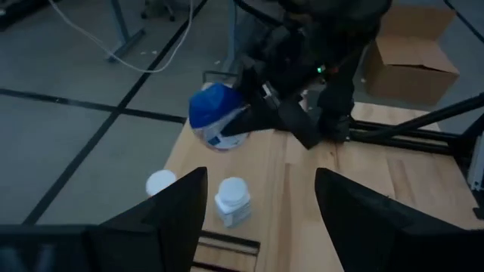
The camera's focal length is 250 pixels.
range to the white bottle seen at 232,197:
13.3 inches.
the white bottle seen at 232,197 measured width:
1.9 inches.
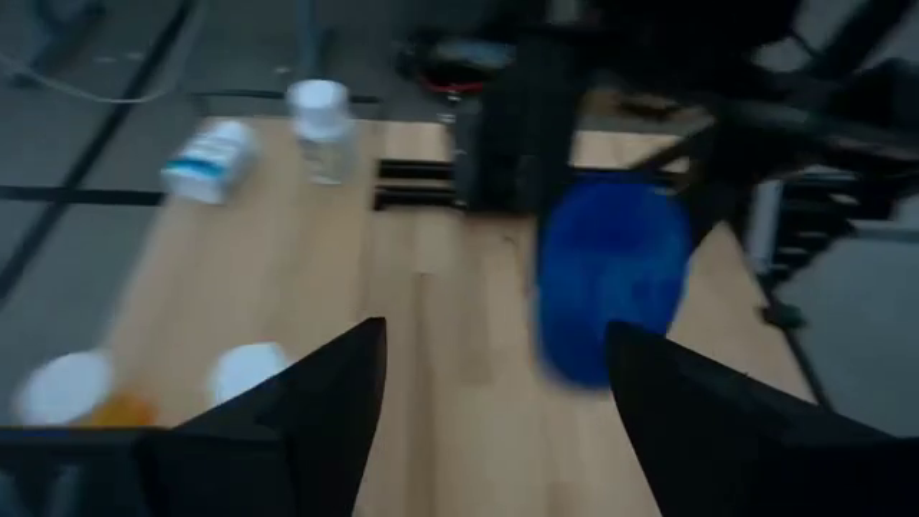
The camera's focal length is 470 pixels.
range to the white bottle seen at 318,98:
16.7 inches.
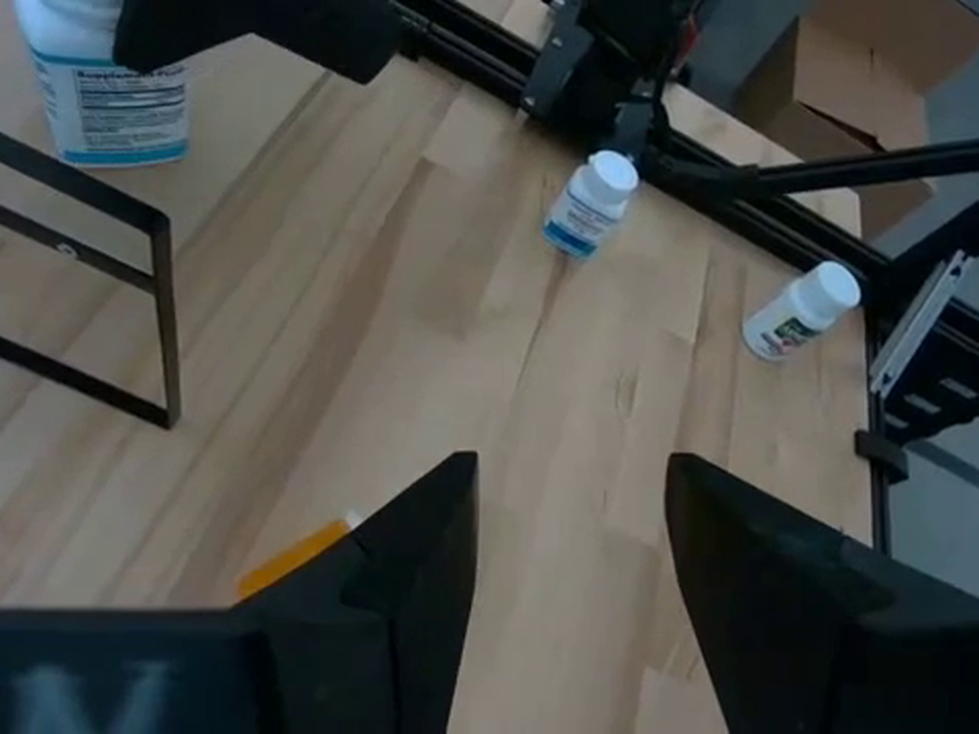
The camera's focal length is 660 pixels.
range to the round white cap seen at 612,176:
19.7 inches.
